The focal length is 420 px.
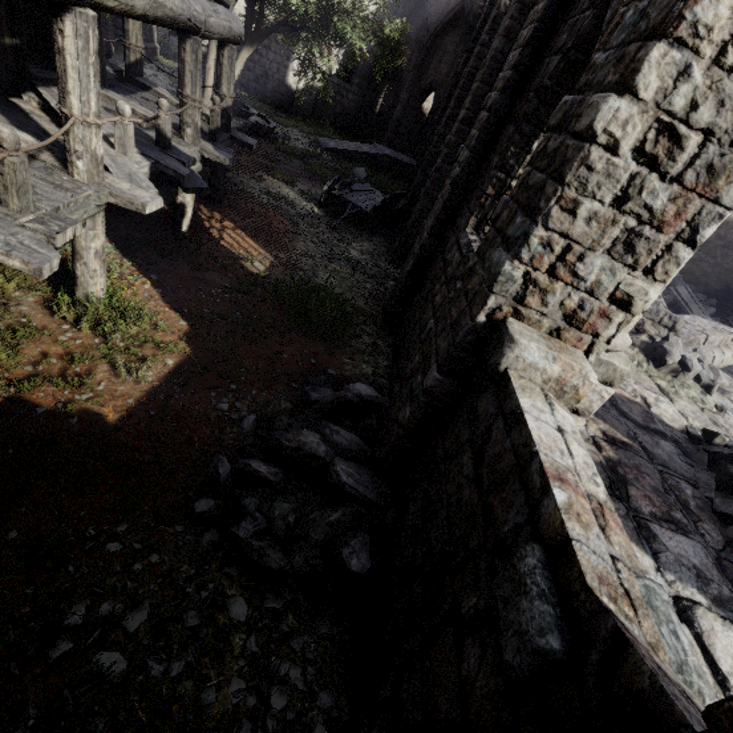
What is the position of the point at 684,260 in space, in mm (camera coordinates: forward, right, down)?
(3761, 2680, -881)

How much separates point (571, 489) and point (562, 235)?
7.20 ft

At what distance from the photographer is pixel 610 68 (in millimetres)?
3634

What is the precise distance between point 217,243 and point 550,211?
8.45 meters

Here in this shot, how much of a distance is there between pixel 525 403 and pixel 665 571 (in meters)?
2.40

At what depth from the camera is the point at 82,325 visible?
20.3 ft

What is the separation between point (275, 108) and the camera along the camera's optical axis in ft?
91.6

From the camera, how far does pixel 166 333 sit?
7004 millimetres

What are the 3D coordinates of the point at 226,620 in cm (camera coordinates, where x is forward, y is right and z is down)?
(400, -138, 250)

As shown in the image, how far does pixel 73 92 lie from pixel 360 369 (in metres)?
5.72

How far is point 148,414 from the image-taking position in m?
5.58

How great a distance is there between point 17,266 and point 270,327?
4.62m

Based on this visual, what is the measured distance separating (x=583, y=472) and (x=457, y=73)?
21.8 metres

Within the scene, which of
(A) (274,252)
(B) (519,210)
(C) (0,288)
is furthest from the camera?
(A) (274,252)

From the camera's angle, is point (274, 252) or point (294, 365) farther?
point (274, 252)

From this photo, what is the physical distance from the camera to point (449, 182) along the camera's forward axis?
8811 millimetres

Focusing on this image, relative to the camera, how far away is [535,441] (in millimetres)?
2933

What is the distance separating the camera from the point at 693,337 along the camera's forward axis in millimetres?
10794

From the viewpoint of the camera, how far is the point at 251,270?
987cm

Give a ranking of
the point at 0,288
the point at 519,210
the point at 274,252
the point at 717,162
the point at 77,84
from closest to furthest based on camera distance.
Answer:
the point at 717,162 → the point at 519,210 → the point at 77,84 → the point at 0,288 → the point at 274,252

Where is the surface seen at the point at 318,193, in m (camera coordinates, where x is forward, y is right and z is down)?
(16.72, -1.91, -6.66)

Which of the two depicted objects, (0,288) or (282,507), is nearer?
(282,507)

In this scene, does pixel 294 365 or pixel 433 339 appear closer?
pixel 433 339
